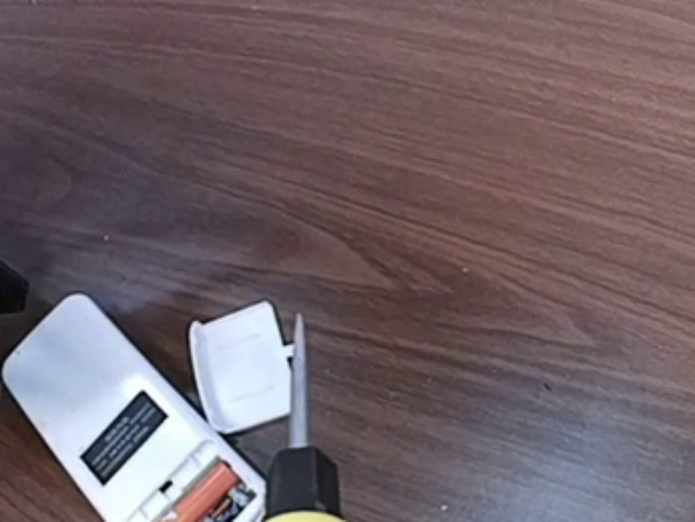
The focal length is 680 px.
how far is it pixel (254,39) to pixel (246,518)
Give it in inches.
10.1

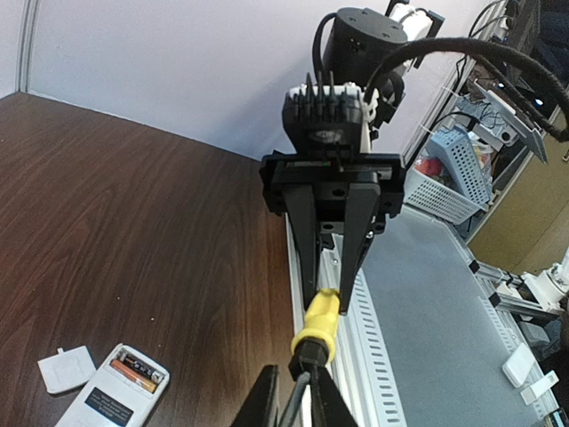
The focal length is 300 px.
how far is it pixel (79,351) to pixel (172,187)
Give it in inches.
11.7

